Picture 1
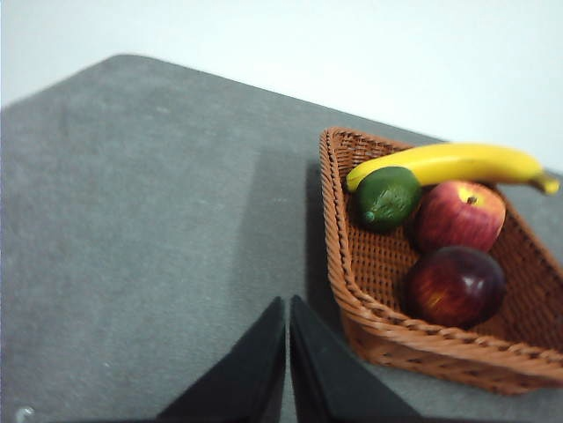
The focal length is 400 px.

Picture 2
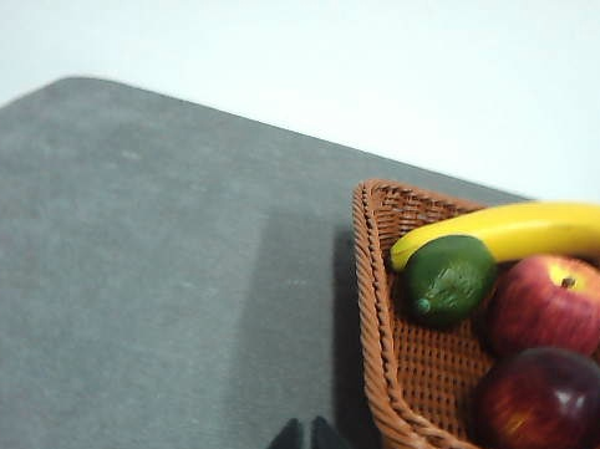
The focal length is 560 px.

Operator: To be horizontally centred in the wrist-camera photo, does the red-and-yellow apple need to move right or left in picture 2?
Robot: Left
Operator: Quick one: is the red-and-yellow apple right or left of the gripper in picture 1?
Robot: Right
